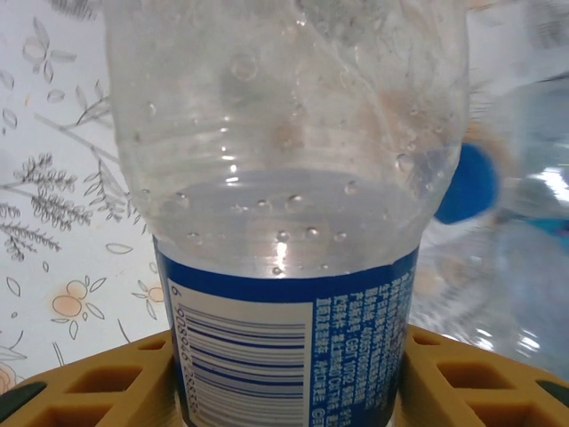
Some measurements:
Q: For my depth test, please say which of the blue label near (x=356, y=347) and the blue cap near (x=467, y=182) is the farther object. Answer in a sentence.
A: That would be the blue cap.
Q: Roughly how much farther back than the surface at (x=233, y=229) is the surface at (x=492, y=230)? A rough figure will do. Answer in a sentence.
A: The gap is 128 millimeters.
Q: Depth estimate for the surface at (x=91, y=57), please. A rough figure will do. Answer in a sentence.
A: It's about 142 millimeters away.
Q: Range to the surface at (x=98, y=305)? A rough figure will do. Tell me briefly.
A: Depth: 169 millimeters.
Q: Estimate the distance that separates the blue cap near (x=467, y=182) and the surface at (x=91, y=57). A rough figure will do. Tell me briefly.
A: About 159 millimeters apart.
Q: I'd like the distance from the camera to the surface at (x=82, y=202). A rough figure will do. Tell me briefly.
A: 156 millimeters, roughly.
Q: which is nearer, the surface at (x=82, y=193) or the surface at (x=550, y=302)
Tell me briefly.
A: Should be the surface at (x=82, y=193).
